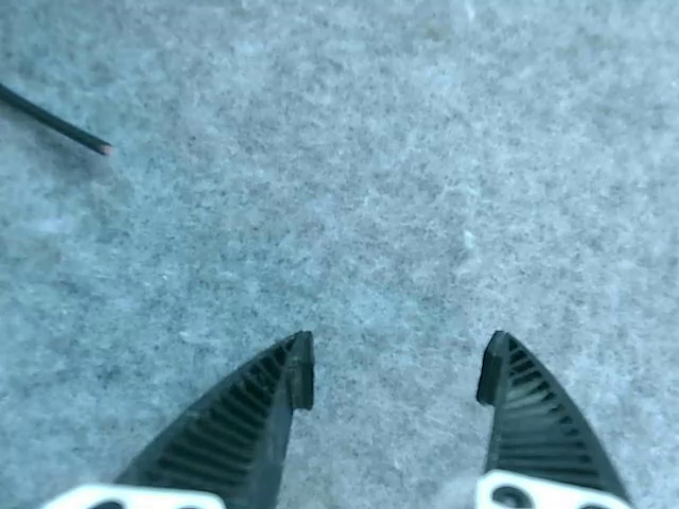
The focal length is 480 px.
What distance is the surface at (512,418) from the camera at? 0.092 m
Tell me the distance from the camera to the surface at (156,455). 0.082 m
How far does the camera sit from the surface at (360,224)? 0.133 m
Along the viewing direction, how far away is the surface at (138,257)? 0.127 m
